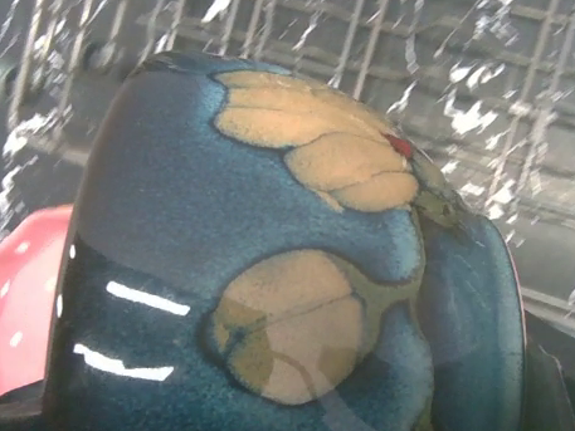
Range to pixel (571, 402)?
9.0 centimetres

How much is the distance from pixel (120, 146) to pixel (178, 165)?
0.8 centimetres

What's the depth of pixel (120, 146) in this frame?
7.6 centimetres

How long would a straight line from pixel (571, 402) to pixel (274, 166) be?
6.7 centimetres

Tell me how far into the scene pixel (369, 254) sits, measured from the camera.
7.3 centimetres

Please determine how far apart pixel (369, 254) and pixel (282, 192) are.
1.4 centimetres

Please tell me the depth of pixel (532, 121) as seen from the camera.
32.0 centimetres

